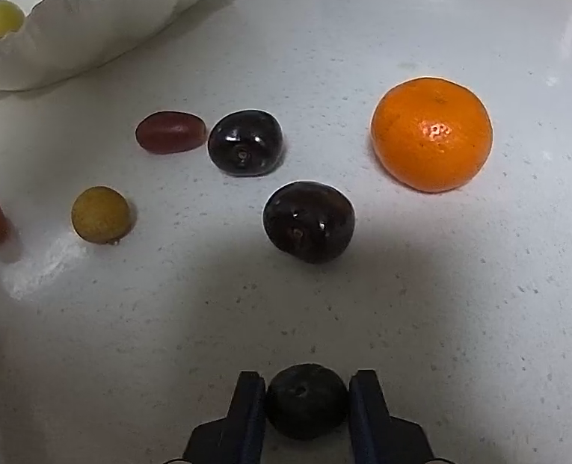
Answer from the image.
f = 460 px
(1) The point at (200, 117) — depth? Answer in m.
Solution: About 0.217 meters
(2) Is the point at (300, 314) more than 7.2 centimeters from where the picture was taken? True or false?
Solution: True
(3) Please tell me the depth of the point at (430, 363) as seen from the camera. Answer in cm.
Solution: About 12.8 centimeters
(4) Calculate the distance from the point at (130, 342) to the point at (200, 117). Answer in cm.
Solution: About 11.8 centimeters
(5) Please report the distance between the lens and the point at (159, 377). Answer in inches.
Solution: About 5.3 inches
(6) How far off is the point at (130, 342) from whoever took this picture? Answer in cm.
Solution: About 14.4 centimeters
